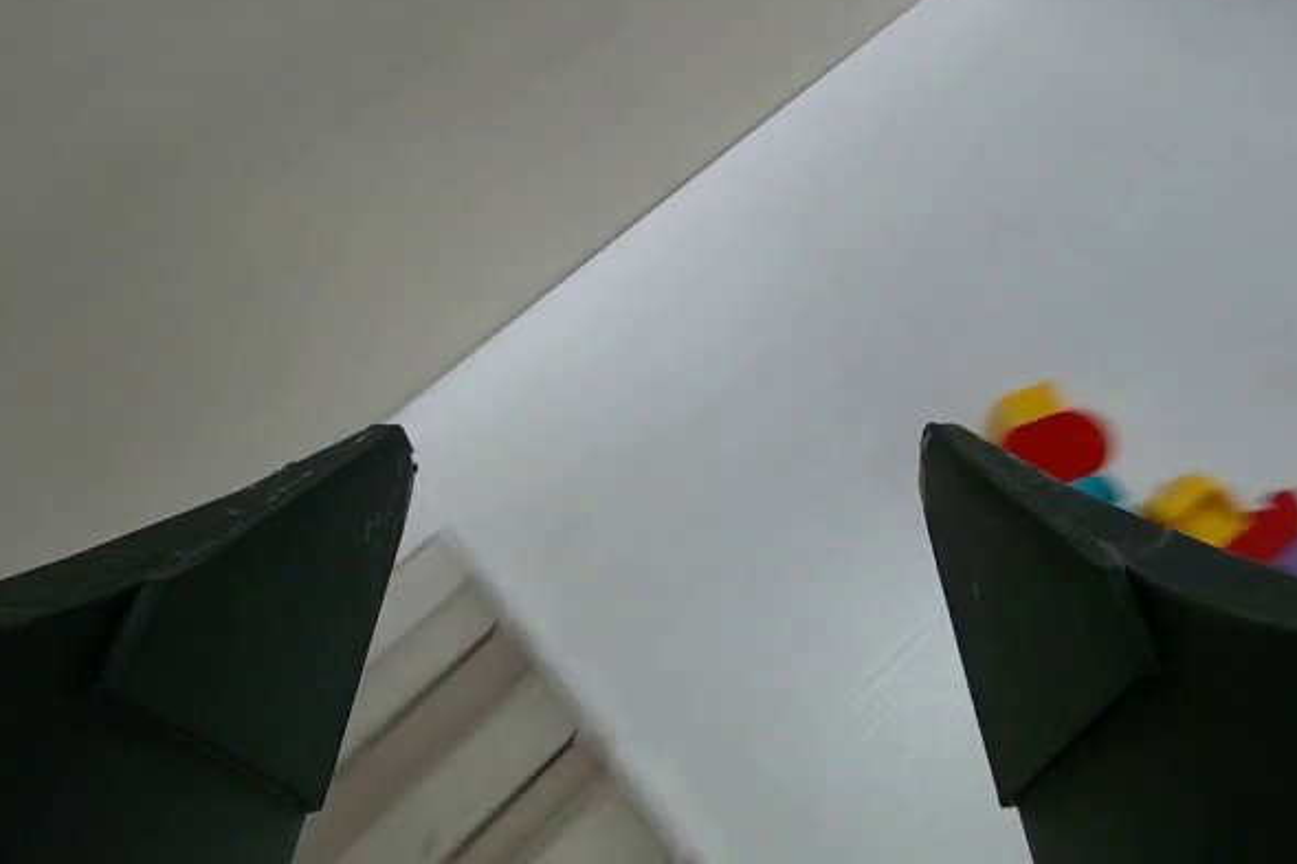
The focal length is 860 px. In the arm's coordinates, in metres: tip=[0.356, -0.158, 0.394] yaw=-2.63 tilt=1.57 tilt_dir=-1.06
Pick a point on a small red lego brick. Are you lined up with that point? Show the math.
Small red lego brick: pixel (1065, 445)
Where the gripper would land, going straight down: (848, 834)
Error right in the picture ≈ 0.143 m
Error up in the picture ≈ 0.171 m
Picture right, in the arm's axes = (cos(yaw), sin(yaw)) = (cos(-2.63), sin(-2.63)) = (-0.872, -0.490)
Picture up, in the arm's axes = (-sin(yaw), cos(yaw)) = (0.490, -0.872)
Move = error right · picture right + error up · picture up = 0.143 · (-0.872, -0.490) + 0.171 · (0.490, -0.872) = (-0.041, -0.219) m
Goal = tip + move = (0.356, -0.158) + (-0.041, -0.219) = (0.315, -0.377) m
Distance to move = √((-0.041)² + (-0.219)²) = 0.223 m
Lined up (within 0.02 m)? 0.223 ≥ 0.02, so no
